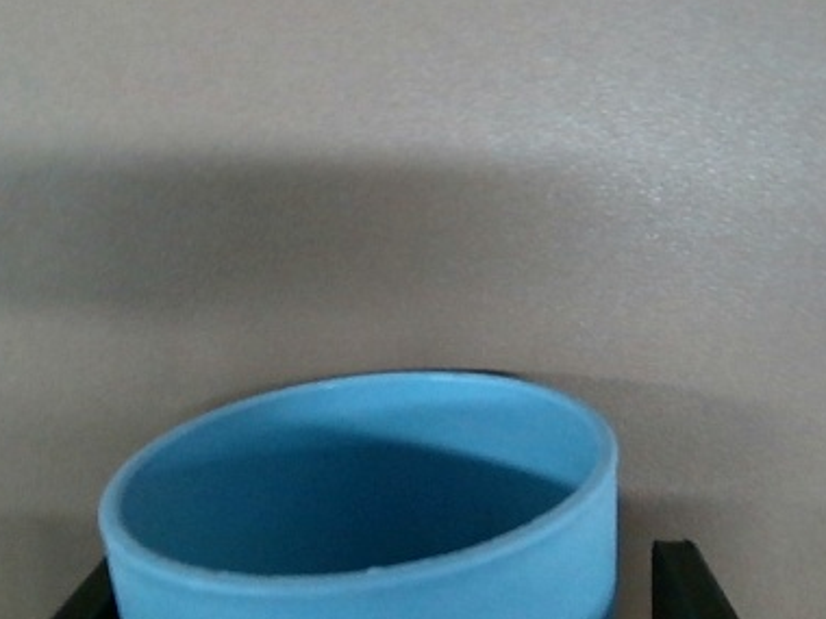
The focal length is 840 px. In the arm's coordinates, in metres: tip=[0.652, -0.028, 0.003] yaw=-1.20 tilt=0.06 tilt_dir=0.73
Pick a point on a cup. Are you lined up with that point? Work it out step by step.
Cup: at (309, 611)
Spot straight below the gripper: (406, 561)
Offset right in the image ≈ -0.006 m
Offset up in the image ≈ 0.020 m (measured parallel to the ground, though from here the point appears below the landing spot)
Image right, in the arm's axes = (cos(yaw), sin(yaw)) = (cos(-1.20), sin(-1.20)) = (0.362, -0.932)
Image up, in the arm's axes = (-sin(yaw), cos(yaw)) = (0.932, 0.362)
Move = offset right * image right + offset up * image up = -0.006 * (0.362, -0.932) + 0.020 * (0.932, 0.362) = (0.016, 0.013) m
Target = tip + move = (0.652, -0.028) + (0.016, 0.013) = (0.668, -0.015) m
Distance to move = sqrt(0.016^2 + 0.013^2) = 0.021 m
Lined up (within 0.02 m)? 0.021 >= 0.02, so no
